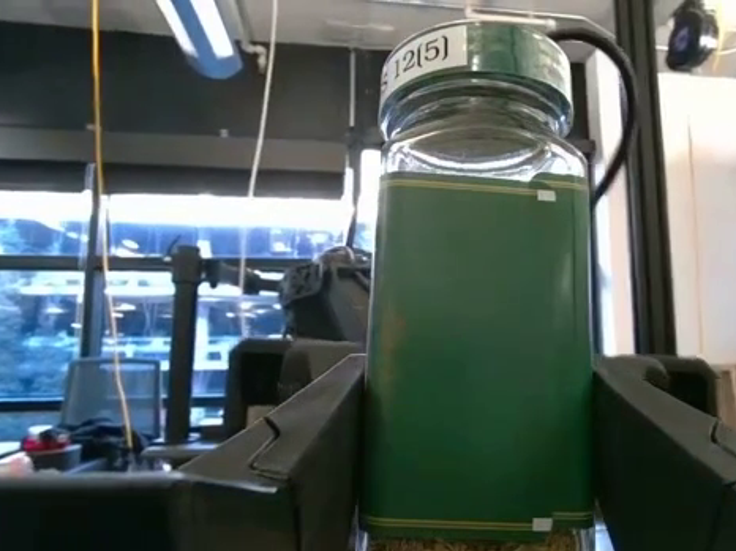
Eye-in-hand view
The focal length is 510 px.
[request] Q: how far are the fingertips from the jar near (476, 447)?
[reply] approximately 24 mm
